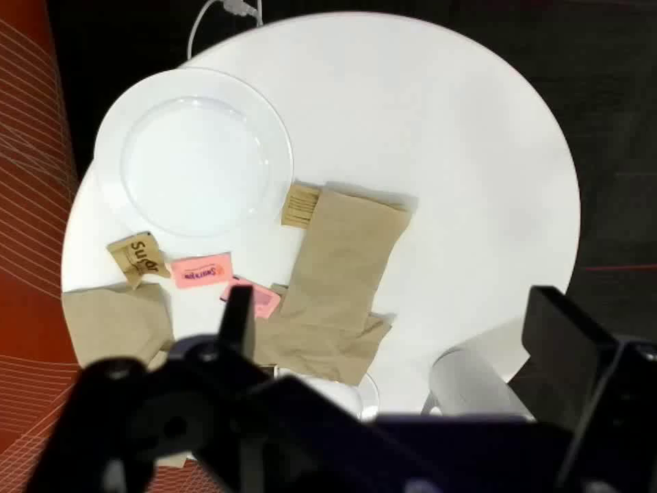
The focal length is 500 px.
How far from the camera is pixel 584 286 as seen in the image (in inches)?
66.52

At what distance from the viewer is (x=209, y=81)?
0.451 m

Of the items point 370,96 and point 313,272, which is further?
point 313,272

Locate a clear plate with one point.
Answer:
(194, 163)

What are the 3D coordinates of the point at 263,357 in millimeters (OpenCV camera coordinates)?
(-78, 132, 595)

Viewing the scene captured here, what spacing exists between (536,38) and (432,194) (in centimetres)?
95.3

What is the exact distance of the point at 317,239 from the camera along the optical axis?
0.543m

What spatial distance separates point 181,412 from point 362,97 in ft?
1.396

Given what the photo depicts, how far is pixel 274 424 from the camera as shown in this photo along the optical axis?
0.279 feet

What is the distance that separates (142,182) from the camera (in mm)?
478

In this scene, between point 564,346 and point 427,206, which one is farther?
point 427,206

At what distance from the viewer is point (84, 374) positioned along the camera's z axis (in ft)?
0.339

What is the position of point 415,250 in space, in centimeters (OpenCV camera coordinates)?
(9.8, 0.5, 58.2)

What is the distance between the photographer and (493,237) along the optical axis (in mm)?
600

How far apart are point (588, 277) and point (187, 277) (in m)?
1.509

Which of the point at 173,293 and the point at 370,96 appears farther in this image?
the point at 173,293

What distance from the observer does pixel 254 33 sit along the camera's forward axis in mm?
443

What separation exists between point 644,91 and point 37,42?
1.481 meters
